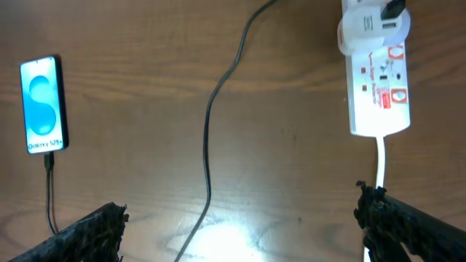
The phone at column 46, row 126 lies ahead of the gripper tips, along the gripper axis, by 28 cm.
The lateral shift required before the jaws line up with the phone is 31 cm left.
